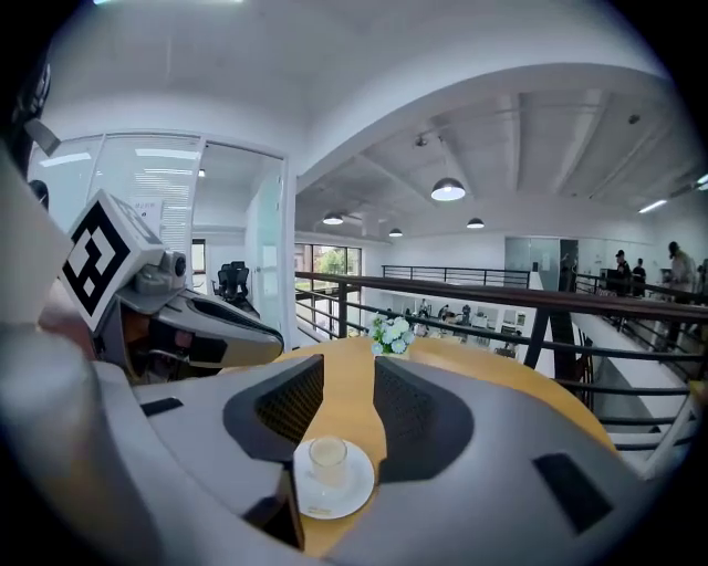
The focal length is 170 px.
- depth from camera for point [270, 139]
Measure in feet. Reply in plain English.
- Roughly 5.0ft.
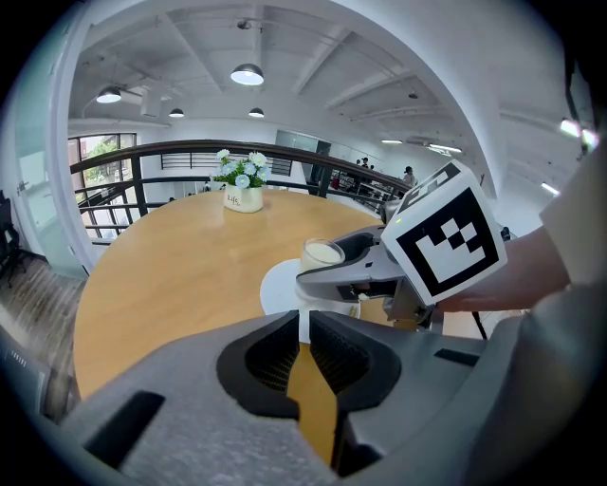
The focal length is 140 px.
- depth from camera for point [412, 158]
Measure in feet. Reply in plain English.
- Roughly 16.5ft.
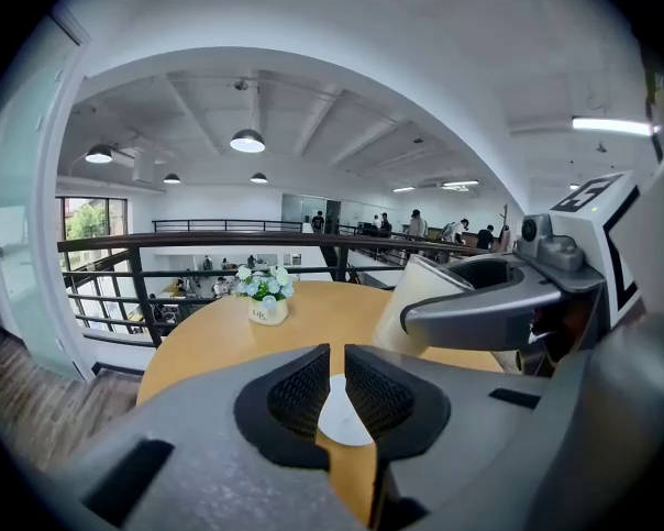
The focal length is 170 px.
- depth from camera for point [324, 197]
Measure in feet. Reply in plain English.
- Roughly 21.7ft.
